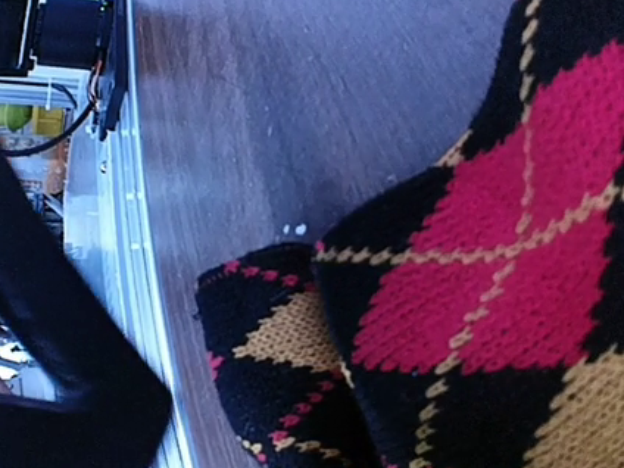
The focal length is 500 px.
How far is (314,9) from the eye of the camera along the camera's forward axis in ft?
0.38

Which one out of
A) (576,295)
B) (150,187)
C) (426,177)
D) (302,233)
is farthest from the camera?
(150,187)

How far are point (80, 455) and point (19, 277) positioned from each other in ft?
0.09

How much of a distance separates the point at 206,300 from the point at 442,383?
0.174 feet

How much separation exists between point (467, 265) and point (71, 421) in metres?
0.06

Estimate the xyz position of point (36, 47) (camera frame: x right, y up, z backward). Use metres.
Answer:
(-0.224, 0.150, -0.344)

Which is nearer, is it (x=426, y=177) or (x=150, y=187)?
(x=426, y=177)

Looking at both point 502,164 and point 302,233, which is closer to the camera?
point 502,164

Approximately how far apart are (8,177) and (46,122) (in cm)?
93.2

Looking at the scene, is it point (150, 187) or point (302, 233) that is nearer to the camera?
point (302, 233)

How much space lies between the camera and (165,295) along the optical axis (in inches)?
8.84

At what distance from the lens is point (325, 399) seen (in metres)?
0.08

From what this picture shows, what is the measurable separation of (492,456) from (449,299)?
22 millimetres

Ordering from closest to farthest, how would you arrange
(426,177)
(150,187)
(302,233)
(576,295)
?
(576,295) < (426,177) < (302,233) < (150,187)

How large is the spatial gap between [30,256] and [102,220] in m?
0.33

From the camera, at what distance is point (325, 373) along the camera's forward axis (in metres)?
0.08

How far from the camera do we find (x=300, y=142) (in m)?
0.12

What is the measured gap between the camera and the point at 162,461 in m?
0.23

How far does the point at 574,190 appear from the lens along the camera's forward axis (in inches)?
2.03

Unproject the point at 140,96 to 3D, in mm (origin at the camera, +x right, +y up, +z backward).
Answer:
(-105, 84, -287)

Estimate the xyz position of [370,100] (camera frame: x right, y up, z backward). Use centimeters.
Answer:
(1.2, 2.7, -9.7)

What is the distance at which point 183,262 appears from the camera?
0.20 metres

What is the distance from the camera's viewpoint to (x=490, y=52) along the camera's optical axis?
0.07 metres
